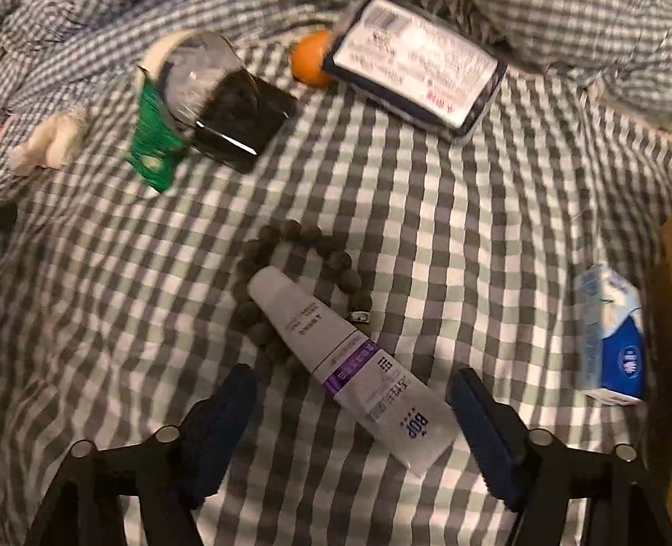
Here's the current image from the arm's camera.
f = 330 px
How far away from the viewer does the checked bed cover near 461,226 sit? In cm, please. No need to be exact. 18cm
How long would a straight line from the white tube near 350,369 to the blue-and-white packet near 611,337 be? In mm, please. 138mm
